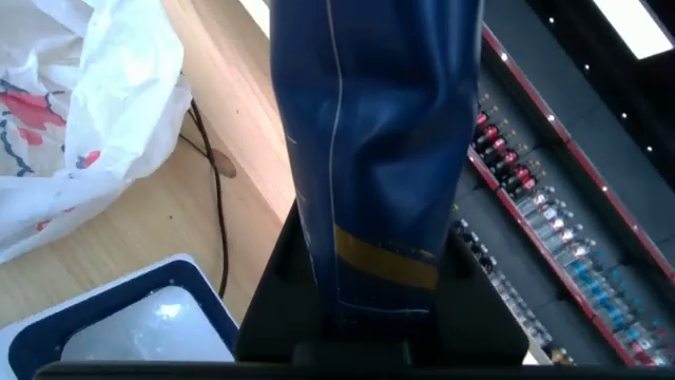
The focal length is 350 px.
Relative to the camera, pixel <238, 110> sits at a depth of 18.3 in.
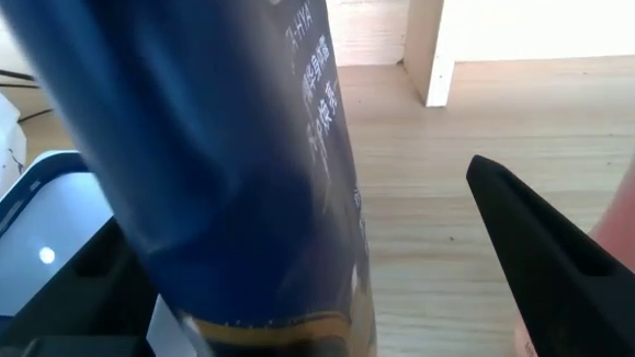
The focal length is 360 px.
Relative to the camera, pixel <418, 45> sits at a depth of 13.4 in.
